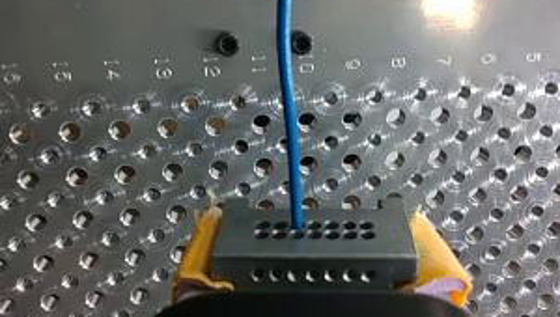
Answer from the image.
Is point (454,25) more distant from the camera than 0.12 m?
Yep.
Work out how far point (55,187) is from the camera's viewpoint.
~0.249 m.
What's the z-distance of point (462,247) from the camera?
~0.271 m.
Need depth of point (260,168) from the camera.
~0.258 m.
Give me the depth of point (355,51).
~0.238 m.
What's the range from the camera to point (157,187)?
~0.252 m.
Guess how far point (316,131) is from the lens.
~0.248 m.
